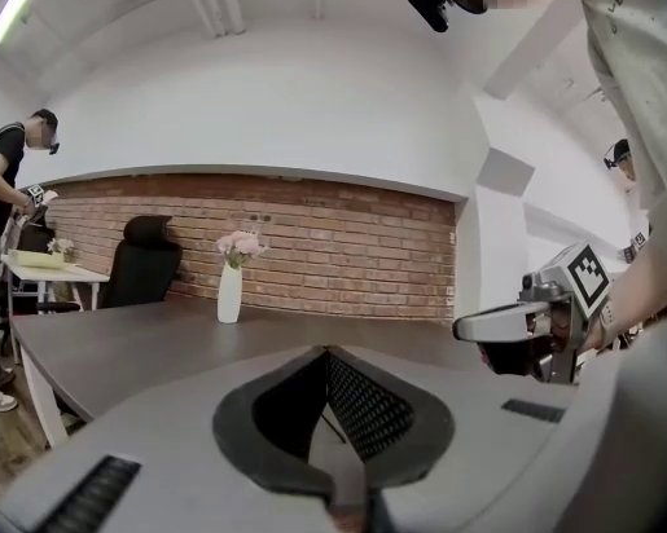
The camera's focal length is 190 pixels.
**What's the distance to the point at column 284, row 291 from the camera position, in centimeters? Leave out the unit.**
95.1

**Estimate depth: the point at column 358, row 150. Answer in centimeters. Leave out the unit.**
87.6

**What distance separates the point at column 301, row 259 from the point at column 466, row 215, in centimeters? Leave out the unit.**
94.8

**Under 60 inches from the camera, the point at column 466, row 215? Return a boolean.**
True

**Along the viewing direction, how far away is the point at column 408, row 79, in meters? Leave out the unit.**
0.928

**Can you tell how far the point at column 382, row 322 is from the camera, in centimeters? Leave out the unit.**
88.0

